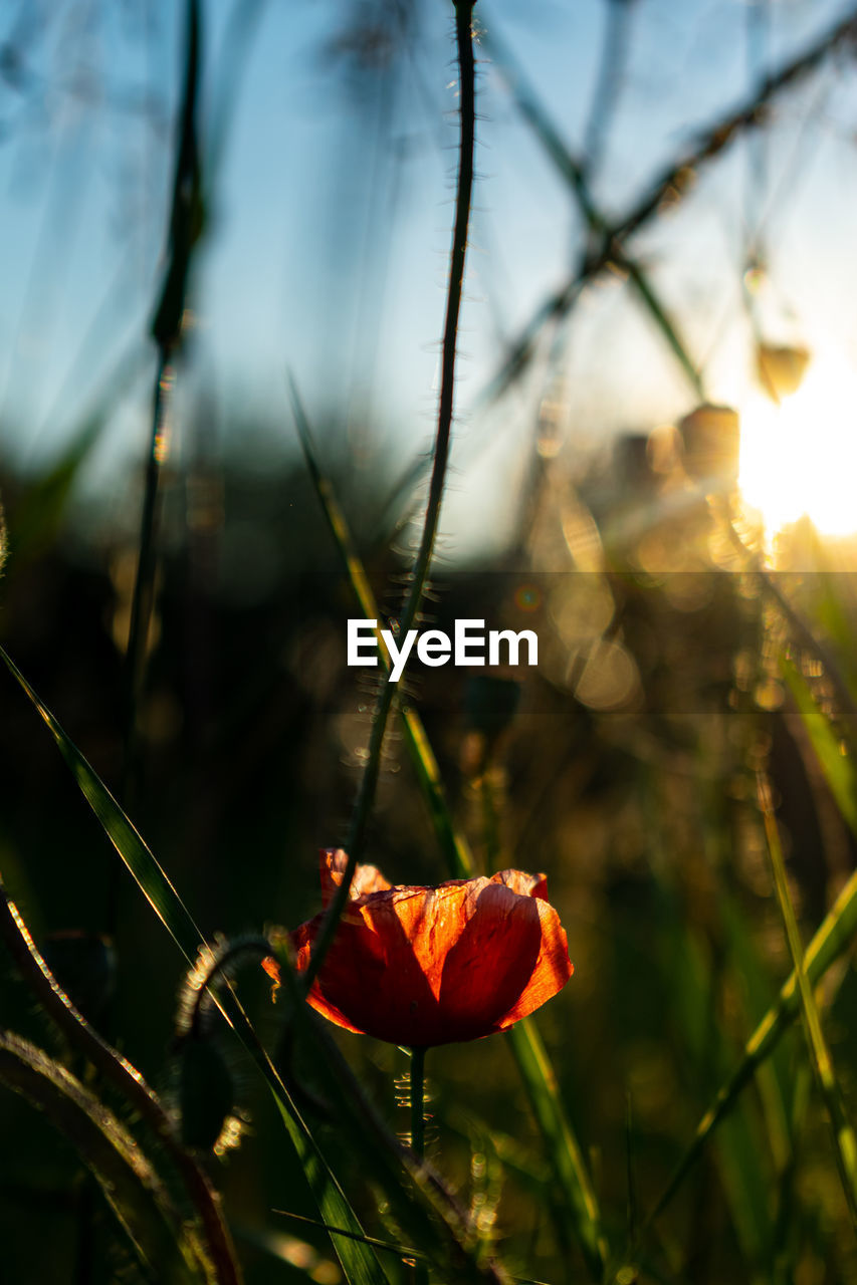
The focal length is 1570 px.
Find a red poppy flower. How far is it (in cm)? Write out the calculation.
Location: (435, 955)
Edge pixels: (265, 963), (567, 950)
Span in the image = √((567 − 265)² + (963 − 950)²) = 302 px
Real span ≈ 5.2 cm
Distance = focal length × real span ÷ span in the image = 1570 × 5.2 ÷ 302 = 27.0 cm
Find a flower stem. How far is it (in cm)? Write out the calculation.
Location: (418, 1101)
Edge pixels: (417, 1049), (418, 1160)
Span in the image = √((418 − 417)² + (1160 − 1049)²) = 111 px
Real span ≈ 1.9 cm
Distance = focal length × real span ÷ span in the image = 1570 × 1.9 ÷ 111 = 26.9 cm
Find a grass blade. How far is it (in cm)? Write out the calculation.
Location: (466, 867)
Edge pixels: (292, 386), (601, 1272)
Span in the image = √((601 − 292)² + (1272 − 386)²) = 938 px
Real span ≈ 18.9 cm
Distance = focal length × real span ÷ span in the image = 1570 × 18.9 ÷ 938 = 31.6 cm
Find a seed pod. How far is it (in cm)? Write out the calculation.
Location: (711, 445)
Edge pixels: (708, 405), (715, 489)
Span in the image = √((715 − 708)² + (489 − 405)²) = 84 px
Real span ≈ 2.0 cm
Distance = focal length × real span ÷ span in the image = 1570 × 2.0 ÷ 84 = 37.4 cm
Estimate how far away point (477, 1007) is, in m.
0.272
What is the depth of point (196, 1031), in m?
0.265
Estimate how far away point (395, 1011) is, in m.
0.268
